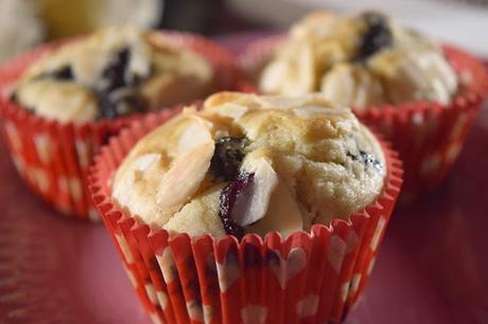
i need the depth for point (249,174) The depth is 24.2cm.
Camera-wise, the sliced almond at (255,193) or point (85,132), which is closer? It looks like the sliced almond at (255,193) is nearer.
How far is it from the dark blueberry at (230,202) over to the blueberry muffin at (251,166)? 1.0cm
